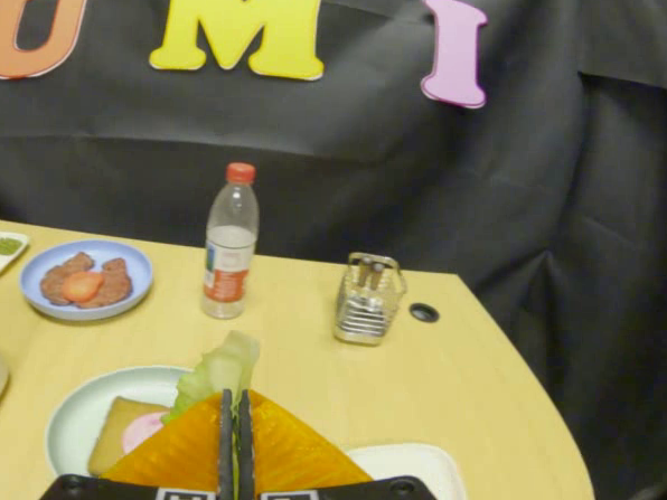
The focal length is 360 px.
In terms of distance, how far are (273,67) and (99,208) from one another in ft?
1.715

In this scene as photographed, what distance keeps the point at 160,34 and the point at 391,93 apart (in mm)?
511

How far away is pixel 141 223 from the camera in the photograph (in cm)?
71.8

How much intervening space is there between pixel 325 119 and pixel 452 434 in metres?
0.685

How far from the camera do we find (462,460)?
0.316 m

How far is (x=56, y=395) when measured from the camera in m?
0.260

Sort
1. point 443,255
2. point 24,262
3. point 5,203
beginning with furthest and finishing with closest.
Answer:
point 443,255
point 5,203
point 24,262

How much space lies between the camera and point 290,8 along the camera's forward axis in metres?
0.584

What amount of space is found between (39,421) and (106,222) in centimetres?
59.2

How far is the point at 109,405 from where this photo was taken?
0.882 feet

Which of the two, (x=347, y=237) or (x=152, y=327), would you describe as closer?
(x=152, y=327)

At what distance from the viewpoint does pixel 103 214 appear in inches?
26.84

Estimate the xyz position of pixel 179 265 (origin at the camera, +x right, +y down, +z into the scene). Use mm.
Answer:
(-263, 33, 582)

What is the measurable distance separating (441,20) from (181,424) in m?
0.909

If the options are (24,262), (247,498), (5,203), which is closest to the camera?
(247,498)

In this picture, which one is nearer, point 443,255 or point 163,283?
point 163,283

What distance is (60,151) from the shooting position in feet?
1.921

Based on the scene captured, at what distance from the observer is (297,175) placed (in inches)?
29.87

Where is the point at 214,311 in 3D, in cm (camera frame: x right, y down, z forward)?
(-16.1, 9.9, 47.2)

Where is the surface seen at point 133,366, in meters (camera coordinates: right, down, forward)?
(-0.217, 0.155, 0.342)

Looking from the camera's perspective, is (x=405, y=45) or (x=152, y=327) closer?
(x=152, y=327)

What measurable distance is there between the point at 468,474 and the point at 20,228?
0.883 m

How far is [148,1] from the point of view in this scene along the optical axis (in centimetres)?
49.7
